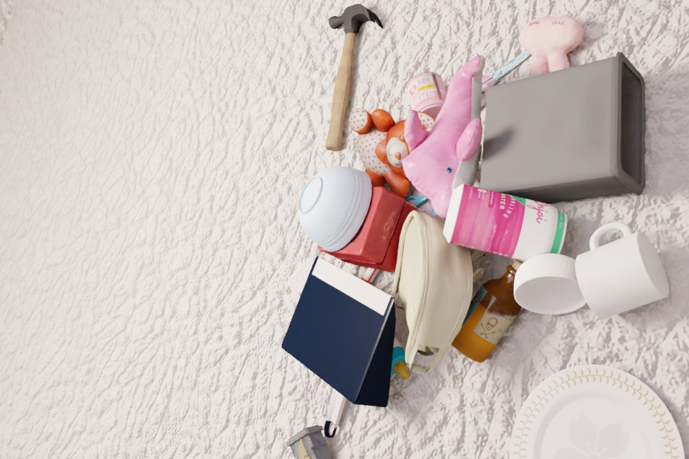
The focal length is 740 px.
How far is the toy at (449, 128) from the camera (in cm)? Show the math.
Edges: (454, 75), (444, 218)
Physical span: about 22.4 cm
Apparent span = sqrt((454 - 444)^2 + (218 - 75)^2) = 143 px
Depth = focal length * physical span / apparent span = 740 * 22.4 / 143 = 115.9 cm
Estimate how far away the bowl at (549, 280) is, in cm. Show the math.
Edges: (513, 295), (583, 296)
Physical span: about 9.8 cm
Apparent span = sqrt((583 - 513)^2 + (296 - 295)^2) = 70 px
Depth = focal length * physical span / apparent span = 740 * 9.8 / 70 = 103.6 cm
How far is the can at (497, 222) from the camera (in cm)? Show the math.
Edges: (447, 211), (564, 239)
Physical span: about 17.3 cm
Apparent span = sqrt((564 - 447)^2 + (239 - 211)^2) = 120 px
Depth = focal length * physical span / apparent span = 740 * 17.3 / 120 = 106.7 cm
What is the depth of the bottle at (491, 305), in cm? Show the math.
Edges: (520, 262), (468, 358)
Physical span: about 16.1 cm
Apparent span = sqrt((520 - 468)^2 + (358 - 262)^2) = 109 px
Depth = focal length * physical span / apparent span = 740 * 16.1 / 109 = 109.3 cm
